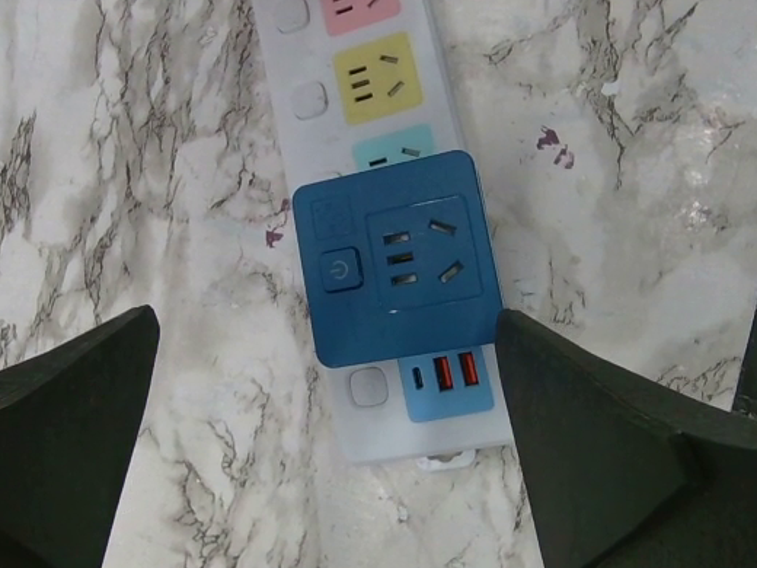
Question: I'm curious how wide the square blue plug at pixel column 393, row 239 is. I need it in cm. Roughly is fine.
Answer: 6 centimetres.

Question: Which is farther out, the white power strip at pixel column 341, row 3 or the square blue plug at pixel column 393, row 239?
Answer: The white power strip.

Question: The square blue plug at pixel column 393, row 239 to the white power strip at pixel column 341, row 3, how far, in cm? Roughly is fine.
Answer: 13 centimetres.

